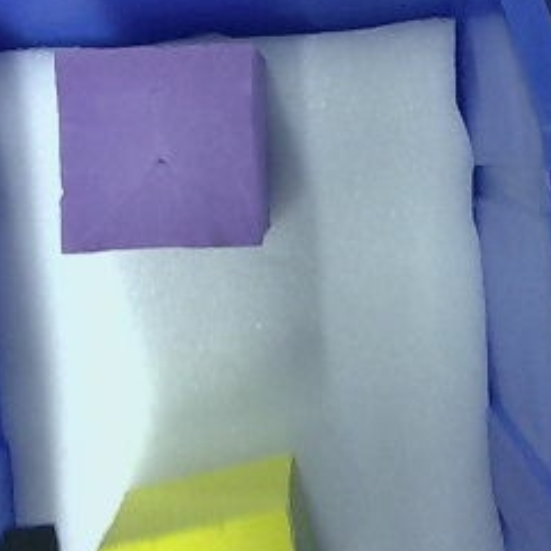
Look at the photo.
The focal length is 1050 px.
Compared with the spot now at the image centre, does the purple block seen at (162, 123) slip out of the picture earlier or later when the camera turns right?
earlier
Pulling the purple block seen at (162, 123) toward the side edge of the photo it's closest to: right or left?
left
